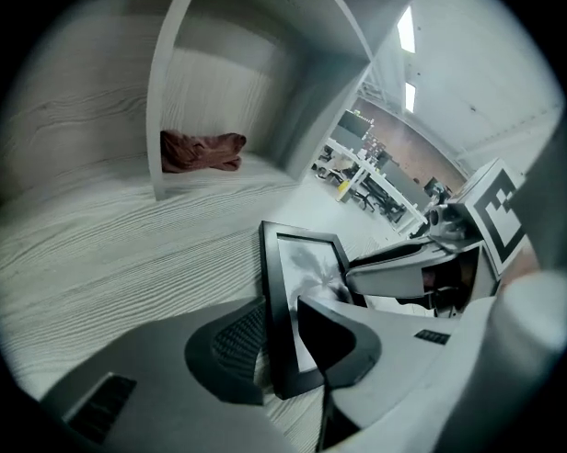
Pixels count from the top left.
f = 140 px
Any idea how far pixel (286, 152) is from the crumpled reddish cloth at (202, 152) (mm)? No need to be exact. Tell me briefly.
Close to 190 mm.
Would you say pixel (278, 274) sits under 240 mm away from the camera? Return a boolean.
true
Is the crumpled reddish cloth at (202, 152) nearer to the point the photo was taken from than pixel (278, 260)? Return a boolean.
false
